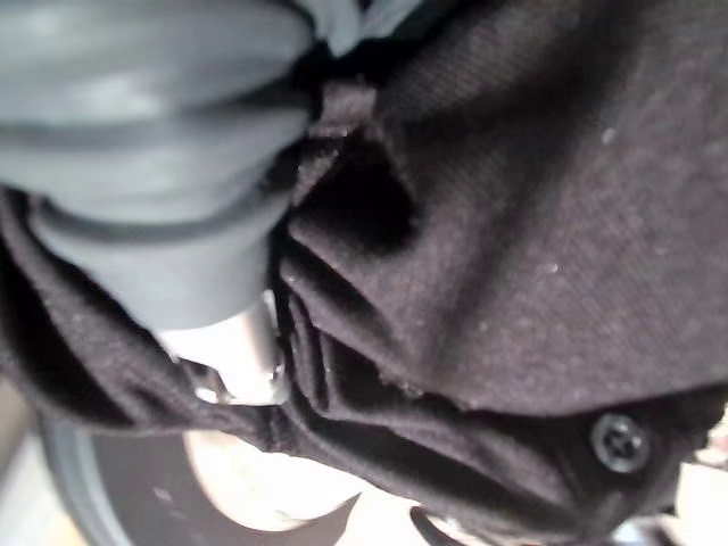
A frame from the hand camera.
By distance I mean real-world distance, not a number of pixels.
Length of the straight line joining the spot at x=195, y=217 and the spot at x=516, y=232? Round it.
Roughly 6 cm
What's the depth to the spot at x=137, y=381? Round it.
Roughly 9 cm
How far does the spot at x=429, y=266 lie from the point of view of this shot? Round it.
Roughly 7 cm
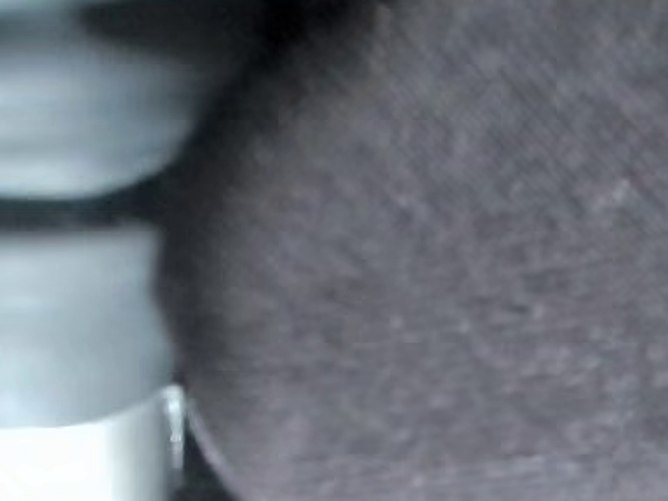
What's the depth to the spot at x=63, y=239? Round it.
Roughly 6 cm
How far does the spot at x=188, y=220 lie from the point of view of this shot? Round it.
Roughly 7 cm
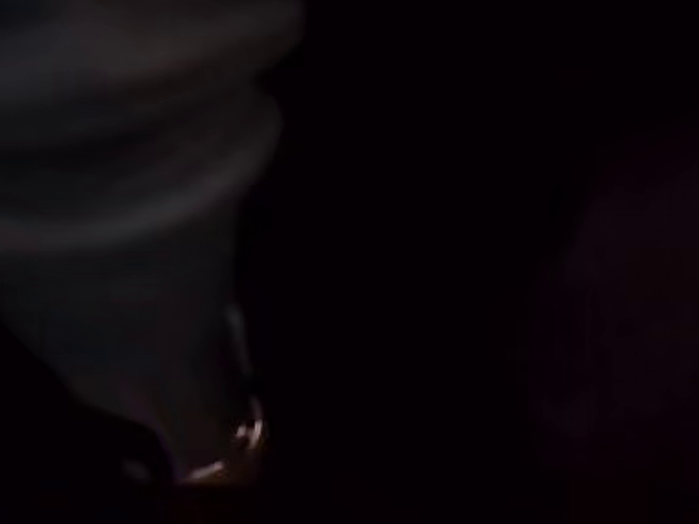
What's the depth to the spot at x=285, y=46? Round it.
Roughly 7 cm
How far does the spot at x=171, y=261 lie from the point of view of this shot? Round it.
Roughly 8 cm
